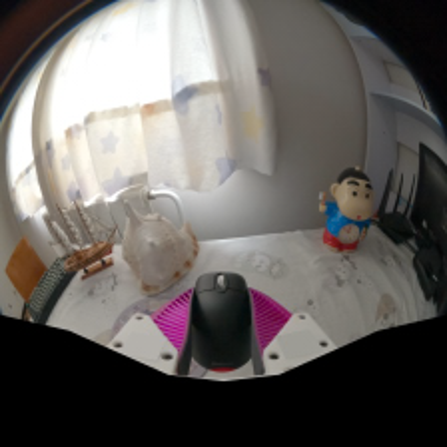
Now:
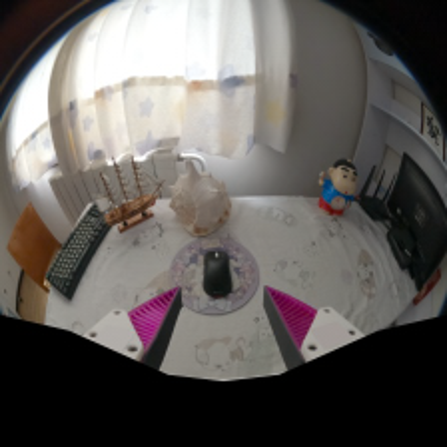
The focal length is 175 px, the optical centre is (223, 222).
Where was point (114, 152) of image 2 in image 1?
[87, 193]
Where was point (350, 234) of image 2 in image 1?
[367, 275]
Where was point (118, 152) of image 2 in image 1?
[93, 193]
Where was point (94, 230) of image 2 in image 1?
[60, 274]
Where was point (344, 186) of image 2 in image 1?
[355, 208]
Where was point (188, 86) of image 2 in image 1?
[141, 112]
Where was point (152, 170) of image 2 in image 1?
[125, 211]
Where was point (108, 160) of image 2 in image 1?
[84, 201]
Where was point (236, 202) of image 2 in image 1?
[206, 248]
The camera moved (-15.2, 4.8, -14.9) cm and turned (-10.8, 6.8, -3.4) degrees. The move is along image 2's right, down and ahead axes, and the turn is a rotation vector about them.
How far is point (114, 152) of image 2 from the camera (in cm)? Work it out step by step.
Same point in image 1: (87, 193)
Lens distortion: too large to triangulate
Estimated depth ≈ 61.7 cm
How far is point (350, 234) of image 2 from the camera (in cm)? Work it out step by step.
Same point in image 1: (367, 275)
Lens distortion: too large to triangulate
Estimated depth ≈ 52.7 cm
